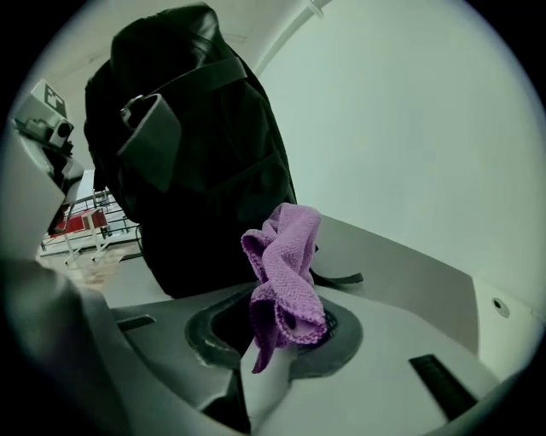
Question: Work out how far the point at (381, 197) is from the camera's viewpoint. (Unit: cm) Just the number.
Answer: 36.6

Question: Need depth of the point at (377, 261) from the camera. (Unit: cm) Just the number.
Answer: 27.4

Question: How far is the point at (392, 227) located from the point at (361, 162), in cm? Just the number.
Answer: 26.2

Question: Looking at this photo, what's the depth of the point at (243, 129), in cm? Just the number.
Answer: 12.6

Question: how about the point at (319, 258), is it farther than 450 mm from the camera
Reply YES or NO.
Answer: NO

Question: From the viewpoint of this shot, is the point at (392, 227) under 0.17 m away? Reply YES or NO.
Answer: NO

